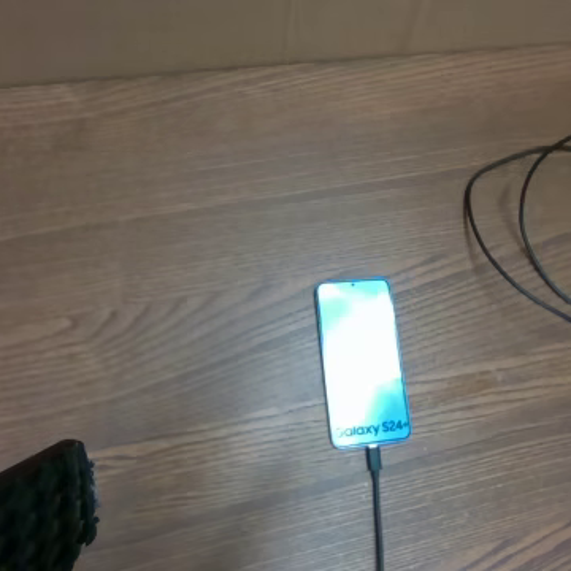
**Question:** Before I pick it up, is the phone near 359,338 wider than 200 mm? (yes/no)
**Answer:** no

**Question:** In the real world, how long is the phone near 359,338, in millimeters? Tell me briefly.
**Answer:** Somewhere around 156 mm.

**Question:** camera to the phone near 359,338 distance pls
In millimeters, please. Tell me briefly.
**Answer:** About 500 mm from the camera.

